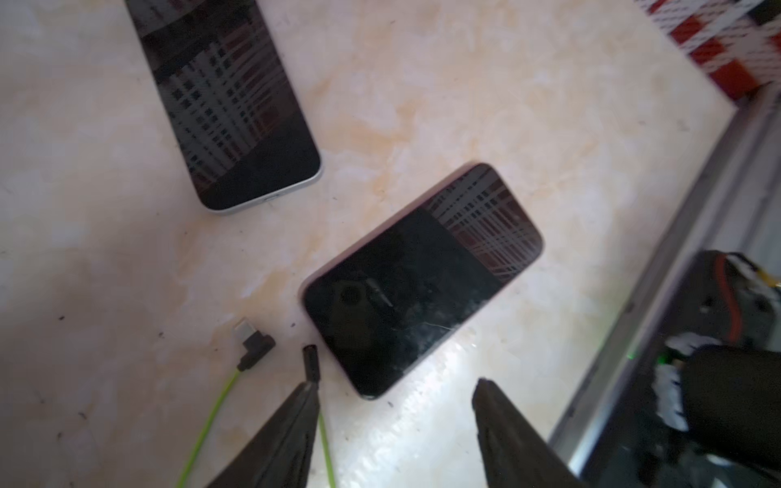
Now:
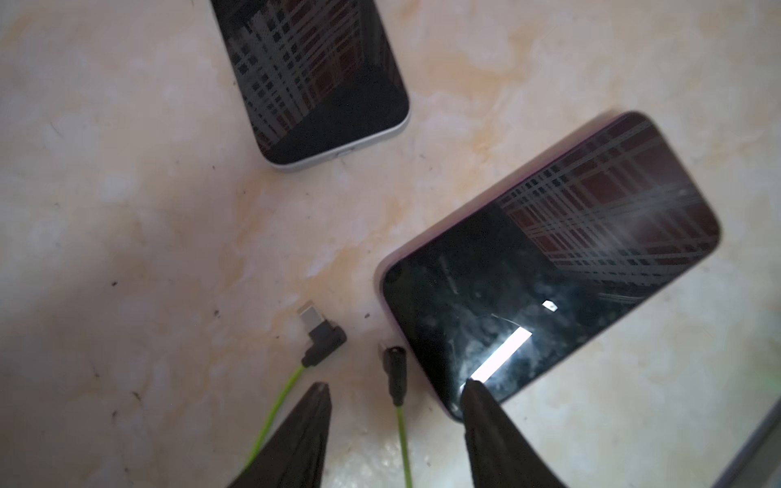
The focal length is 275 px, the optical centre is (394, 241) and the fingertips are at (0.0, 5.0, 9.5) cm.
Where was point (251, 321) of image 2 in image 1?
[192, 339]
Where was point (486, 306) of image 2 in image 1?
[386, 308]
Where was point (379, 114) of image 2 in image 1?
[298, 168]
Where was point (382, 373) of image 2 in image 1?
[306, 370]
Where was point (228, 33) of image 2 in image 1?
[171, 107]
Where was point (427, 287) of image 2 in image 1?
[340, 297]
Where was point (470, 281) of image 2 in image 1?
[373, 289]
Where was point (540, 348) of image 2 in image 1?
[425, 335]
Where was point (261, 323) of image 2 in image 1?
[201, 340]
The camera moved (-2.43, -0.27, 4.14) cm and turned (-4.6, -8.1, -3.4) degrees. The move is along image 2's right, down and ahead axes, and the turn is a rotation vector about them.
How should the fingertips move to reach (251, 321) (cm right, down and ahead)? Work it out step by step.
In image 1: (192, 339)
Lens distortion: small, but non-square pixels can throw off triangulation
Estimated depth: about 11.9 cm
Right of the camera: about -6.2 cm
Down from the camera: about 3.3 cm
Offset = (right, down, depth) - fingertips = (-6.2, 3.3, 11.9) - (0.0, 5.0, 9.5) = (-6.2, -1.7, 2.4) cm
Between the fingers? no
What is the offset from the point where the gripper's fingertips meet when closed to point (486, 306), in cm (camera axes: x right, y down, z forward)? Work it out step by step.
In image 1: (386, 308)
Lens distortion: small
Corrected for the turn = (386, 308) rotated by (4.6, 8.1, 3.4) degrees = (422, 286)
Shift in x = 422 - 486 = -64 px
Pixels from centre = 422 - 394 = 28 px
Depth = (focal length * move right - pixels from centre * move ahead) / shift = (275 * (-2.43) - 28 * 4.14) / (-64) = (-668.25 - 115.92) / (-64) = -784.17 / (-64) = 12.3 cm
Right of the camera: about 4.1 cm
Down from the camera: about 2.7 cm
Offset = (right, down, depth) - fingertips = (4.1, 2.7, 12.3) - (0.0, 5.0, 9.5) = (4.1, -2.3, 2.8) cm
Between the fingers? no
